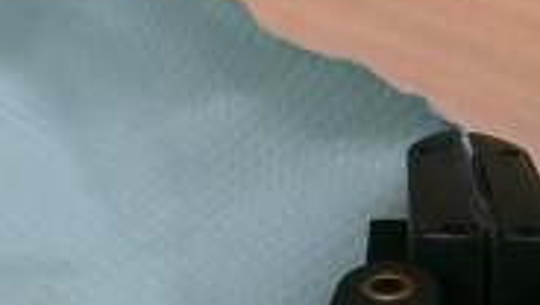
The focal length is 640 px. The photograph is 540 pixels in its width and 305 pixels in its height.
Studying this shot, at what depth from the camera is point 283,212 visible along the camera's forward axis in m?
0.11

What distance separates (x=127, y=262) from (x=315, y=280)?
43mm

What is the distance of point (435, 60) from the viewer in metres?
0.16

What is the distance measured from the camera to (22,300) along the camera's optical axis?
13.1cm

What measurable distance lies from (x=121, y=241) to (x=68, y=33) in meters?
0.07

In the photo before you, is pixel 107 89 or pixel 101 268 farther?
pixel 107 89

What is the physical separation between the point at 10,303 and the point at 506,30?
12.5 cm

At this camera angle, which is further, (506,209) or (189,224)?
(189,224)

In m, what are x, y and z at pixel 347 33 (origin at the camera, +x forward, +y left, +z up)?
(0.166, -0.021, 0.031)

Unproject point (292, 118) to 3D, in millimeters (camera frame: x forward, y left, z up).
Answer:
(121, -5, 6)

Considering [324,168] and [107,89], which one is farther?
[107,89]

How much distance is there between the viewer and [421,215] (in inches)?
3.19

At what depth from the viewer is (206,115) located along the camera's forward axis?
135 mm

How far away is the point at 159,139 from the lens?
0.14 metres

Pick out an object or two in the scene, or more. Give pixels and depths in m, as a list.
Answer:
- cloth (36, 168): 0.156 m

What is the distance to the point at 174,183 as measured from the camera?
0.441 ft

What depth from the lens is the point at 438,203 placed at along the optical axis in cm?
8.4

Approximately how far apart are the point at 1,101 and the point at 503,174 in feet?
0.43
